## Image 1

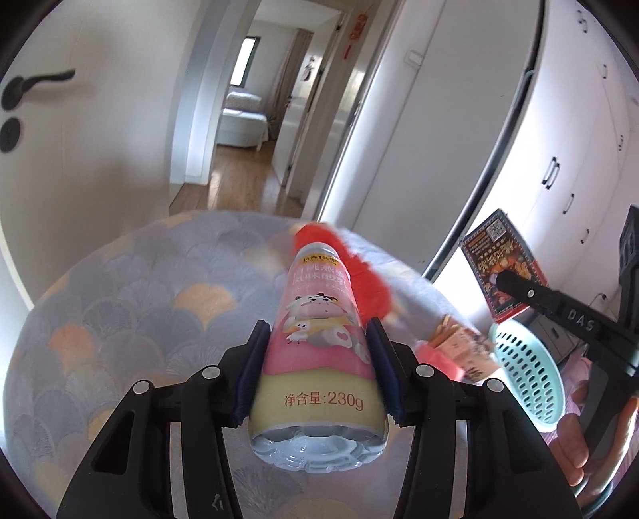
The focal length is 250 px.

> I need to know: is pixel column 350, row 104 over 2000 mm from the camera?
no
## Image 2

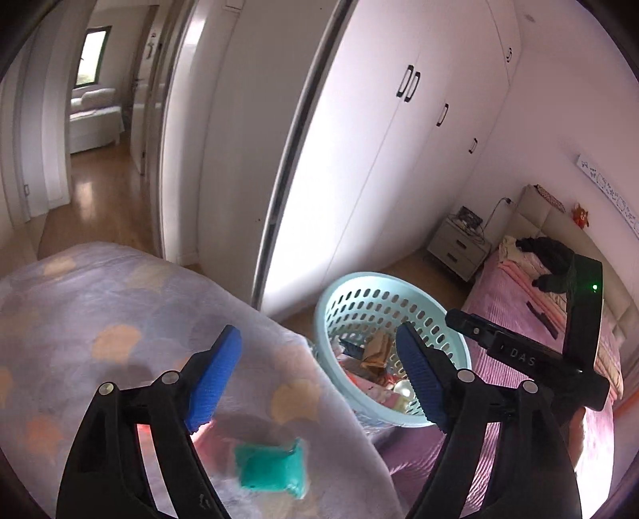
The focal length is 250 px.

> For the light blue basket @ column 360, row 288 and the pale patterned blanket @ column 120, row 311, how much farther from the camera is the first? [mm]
227 mm
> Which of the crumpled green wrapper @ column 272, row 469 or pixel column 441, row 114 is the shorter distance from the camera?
the crumpled green wrapper @ column 272, row 469
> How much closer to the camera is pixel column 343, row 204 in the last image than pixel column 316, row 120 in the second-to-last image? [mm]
1060 mm
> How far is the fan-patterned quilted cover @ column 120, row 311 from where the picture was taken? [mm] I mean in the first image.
172 mm
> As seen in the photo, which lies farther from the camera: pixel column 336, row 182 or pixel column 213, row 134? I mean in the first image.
pixel column 213, row 134
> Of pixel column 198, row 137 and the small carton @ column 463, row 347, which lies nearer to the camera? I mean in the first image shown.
the small carton @ column 463, row 347
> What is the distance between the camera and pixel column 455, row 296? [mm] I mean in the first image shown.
866 mm
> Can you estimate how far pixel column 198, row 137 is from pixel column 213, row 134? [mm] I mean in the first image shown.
134 mm
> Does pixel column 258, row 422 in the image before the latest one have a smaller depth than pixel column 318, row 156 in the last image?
yes
